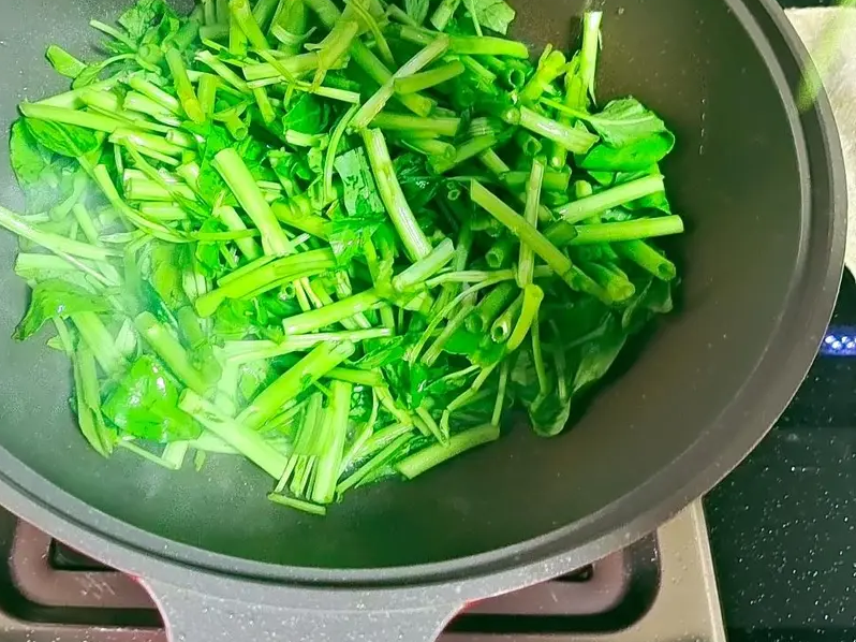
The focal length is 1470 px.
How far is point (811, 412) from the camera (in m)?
0.59
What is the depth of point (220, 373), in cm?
55.5
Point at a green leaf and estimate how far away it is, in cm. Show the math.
Pixel: (149, 405)
Edges: (120, 379), (191, 439)
Apparent size = √((191 − 120)² + (439 − 379)²) = 93 px
Actual size ≈ 3.4 cm
Distance from the camera = focal length × actual size ÷ apparent size = 1470 × 3.4 ÷ 93 = 53.7 cm
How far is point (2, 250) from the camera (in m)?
0.57
